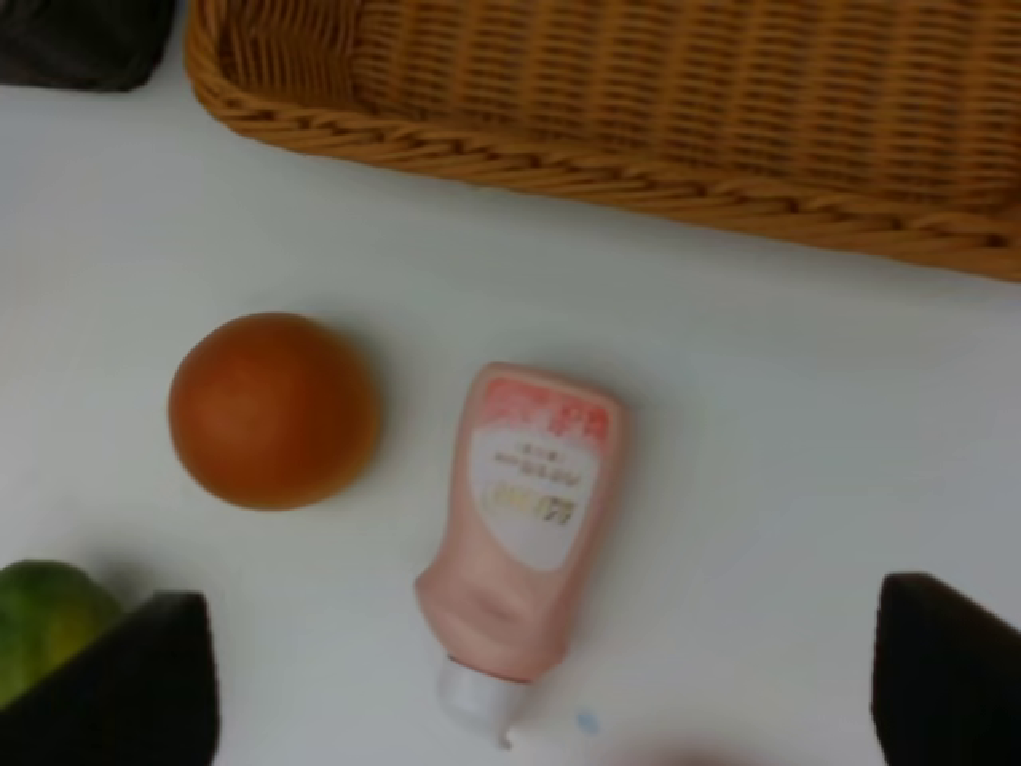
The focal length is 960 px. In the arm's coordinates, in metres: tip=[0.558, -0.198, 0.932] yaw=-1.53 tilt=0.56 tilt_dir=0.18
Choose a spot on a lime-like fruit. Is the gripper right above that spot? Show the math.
Lime-like fruit: at (40, 623)
Where the gripper would land: (573, 581)
Gap right in the picture: about -0.166 m
Gap up in the picture: about -0.010 m
Picture right, in the arm's axes = (cos(yaw), sin(yaw)) = (cos(-1.53), sin(-1.53)) = (0.041, -0.999)
Picture up, in the arm's axes = (-sin(yaw), cos(yaw)) = (0.999, 0.041)
Move = gap right * picture right + gap up * picture up = -0.166 * (0.041, -0.999) + (-0.010) * (0.999, 0.041) = (-0.017, 0.165) m
Target = tip + move = (0.558, -0.198) + (-0.017, 0.165) = (0.541, -0.033) m
Distance to move = sqrt((-0.017)^2 + 0.165^2) = 0.166 m
Lined up (within 0.02 m)? 0.166 >= 0.02, so no
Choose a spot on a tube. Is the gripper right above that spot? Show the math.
Tube: at (528, 509)
Where the gripper would land: (573, 581)
Gap right in the picture: about -0.014 m
Gap up in the picture: about 0.023 m
Picture right, in the arm's axes = (cos(yaw), sin(yaw)) = (cos(-1.53), sin(-1.53)) = (0.041, -0.999)
Picture up, in the arm's axes = (-sin(yaw), cos(yaw)) = (0.999, 0.041)
Move = gap right * picture right + gap up * picture up = -0.014 * (0.041, -0.999) + 0.023 * (0.999, 0.041) = (0.022, 0.015) m
Target = tip + move = (0.558, -0.198) + (0.022, 0.015) = (0.580, -0.183) m
Distance to move = sqrt(0.022^2 + 0.015^2) = 0.027 m
Lined up (within 0.02 m)? 0.027 >= 0.02, so no
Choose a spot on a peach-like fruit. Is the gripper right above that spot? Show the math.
Peach-like fruit: at (275, 409)
Where the gripper would land: (573, 581)
Gap right in the picture: about -0.094 m
Gap up in the picture: about 0.056 m
Picture right, in the arm's axes = (cos(yaw), sin(yaw)) = (cos(-1.53), sin(-1.53)) = (0.041, -0.999)
Picture up, in the arm's axes = (-sin(yaw), cos(yaw)) = (0.999, 0.041)
Move = gap right * picture right + gap up * picture up = -0.094 * (0.041, -0.999) + 0.056 * (0.999, 0.041) = (0.052, 0.096) m
Target = tip + move = (0.558, -0.198) + (0.052, 0.096) = (0.610, -0.102) m
Distance to move = sqrt(0.052^2 + 0.096^2) = 0.109 m
Lined up (within 0.02 m)? 0.109 >= 0.02, so no
